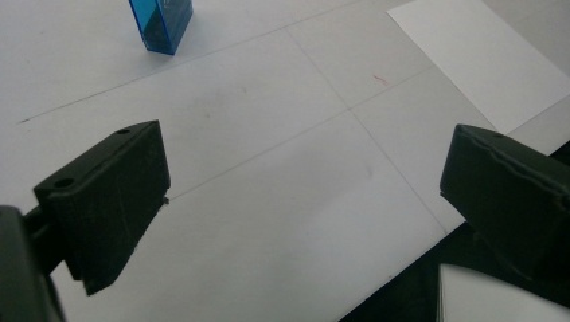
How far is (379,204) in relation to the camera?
188mm

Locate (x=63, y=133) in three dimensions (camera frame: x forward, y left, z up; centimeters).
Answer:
(17.9, 13.7, 1.7)

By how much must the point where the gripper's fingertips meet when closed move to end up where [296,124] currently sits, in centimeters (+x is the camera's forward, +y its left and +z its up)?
(9.7, -0.3, 2.1)

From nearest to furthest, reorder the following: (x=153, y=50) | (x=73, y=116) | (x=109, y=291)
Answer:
(x=109, y=291)
(x=73, y=116)
(x=153, y=50)

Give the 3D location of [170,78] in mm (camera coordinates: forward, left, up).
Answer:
(207, 82, 59)

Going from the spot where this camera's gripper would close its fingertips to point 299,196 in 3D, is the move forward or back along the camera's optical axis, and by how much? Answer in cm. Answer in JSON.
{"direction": "forward", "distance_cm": 7.5}

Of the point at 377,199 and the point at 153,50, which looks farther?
the point at 153,50

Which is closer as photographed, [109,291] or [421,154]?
[109,291]

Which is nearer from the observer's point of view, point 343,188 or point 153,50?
point 343,188

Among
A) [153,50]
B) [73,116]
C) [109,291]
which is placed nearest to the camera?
[109,291]

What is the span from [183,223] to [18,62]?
0.534 ft

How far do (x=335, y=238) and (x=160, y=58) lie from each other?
0.177 m

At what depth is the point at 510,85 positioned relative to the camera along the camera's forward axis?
9.73 inches

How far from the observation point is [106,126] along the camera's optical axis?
0.185 meters

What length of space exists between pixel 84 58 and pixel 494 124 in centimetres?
31.0

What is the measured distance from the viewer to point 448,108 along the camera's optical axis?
228mm

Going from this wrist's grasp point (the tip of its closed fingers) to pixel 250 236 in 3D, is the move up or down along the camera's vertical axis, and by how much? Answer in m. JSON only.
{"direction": "down", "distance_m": 0.048}

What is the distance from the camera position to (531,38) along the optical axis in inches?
10.84

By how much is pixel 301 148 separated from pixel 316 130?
0.059 feet

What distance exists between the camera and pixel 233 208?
0.572ft

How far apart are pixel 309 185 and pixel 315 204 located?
0.041 feet

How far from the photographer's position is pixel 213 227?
168mm

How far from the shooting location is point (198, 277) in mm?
157

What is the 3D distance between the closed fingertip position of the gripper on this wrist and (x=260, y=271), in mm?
87

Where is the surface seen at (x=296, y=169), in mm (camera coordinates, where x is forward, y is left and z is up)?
(190, -7, -6)

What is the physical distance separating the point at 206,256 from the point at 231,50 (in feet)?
0.501

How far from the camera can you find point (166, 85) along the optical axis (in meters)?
0.204
